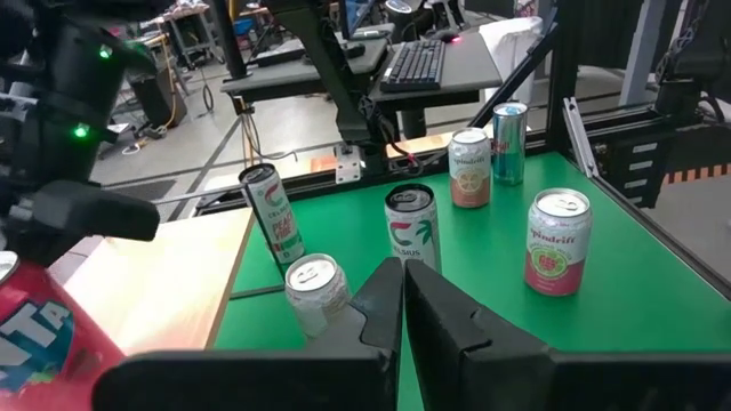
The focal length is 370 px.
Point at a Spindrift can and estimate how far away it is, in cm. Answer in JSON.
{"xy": [557, 241], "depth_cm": 39.7}
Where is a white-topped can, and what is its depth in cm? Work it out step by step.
Pixel: (313, 290)
Endpoints: (291, 305), (347, 280)
Size in the image = √((347 − 291)² + (305 − 280)²) = 61 px
True size ≈ 6.1 cm
Distance = focal length × true size / size in the image = 370 × 6.1 / 61 = 37.0 cm
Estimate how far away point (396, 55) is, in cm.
117.8
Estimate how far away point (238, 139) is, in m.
3.456
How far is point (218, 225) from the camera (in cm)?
45.0
